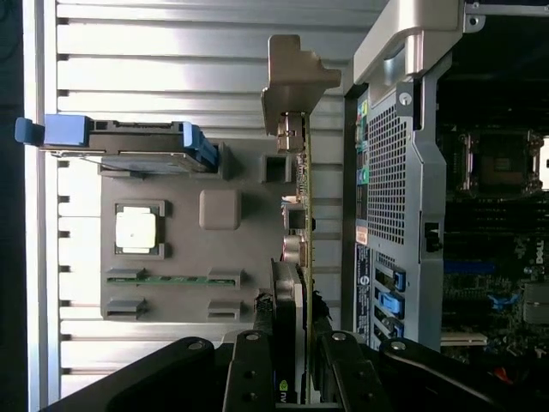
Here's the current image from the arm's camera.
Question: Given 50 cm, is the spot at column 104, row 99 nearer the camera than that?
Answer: Yes

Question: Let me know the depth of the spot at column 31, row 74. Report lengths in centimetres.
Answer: 37.4 cm

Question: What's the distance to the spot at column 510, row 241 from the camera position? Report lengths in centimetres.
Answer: 38.0 cm

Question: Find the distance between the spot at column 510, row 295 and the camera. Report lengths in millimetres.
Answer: 381 mm

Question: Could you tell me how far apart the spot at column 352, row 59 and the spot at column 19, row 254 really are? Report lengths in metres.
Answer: 0.436 m

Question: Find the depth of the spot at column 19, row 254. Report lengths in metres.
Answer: 0.391 m

